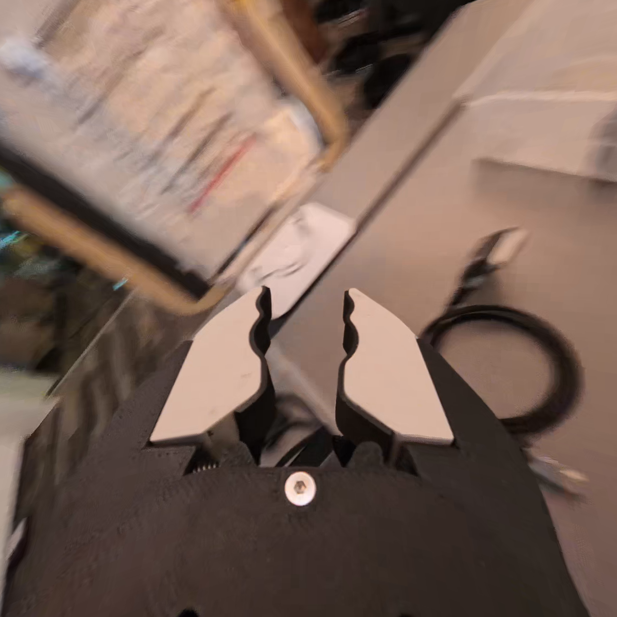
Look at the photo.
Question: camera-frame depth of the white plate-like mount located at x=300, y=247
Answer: ~488 mm

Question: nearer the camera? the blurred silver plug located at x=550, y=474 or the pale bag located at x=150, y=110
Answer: The blurred silver plug

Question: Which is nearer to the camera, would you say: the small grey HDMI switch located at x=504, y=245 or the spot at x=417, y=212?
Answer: The small grey HDMI switch located at x=504, y=245

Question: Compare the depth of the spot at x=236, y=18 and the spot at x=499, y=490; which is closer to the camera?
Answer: The spot at x=499, y=490

